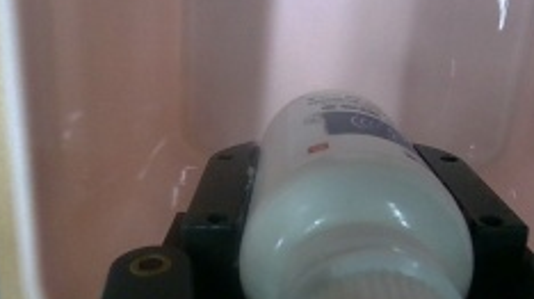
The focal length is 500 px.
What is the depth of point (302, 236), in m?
0.071
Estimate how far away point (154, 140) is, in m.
0.202
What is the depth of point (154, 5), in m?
0.187
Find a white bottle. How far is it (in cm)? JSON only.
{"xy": [354, 256], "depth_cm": 6.4}
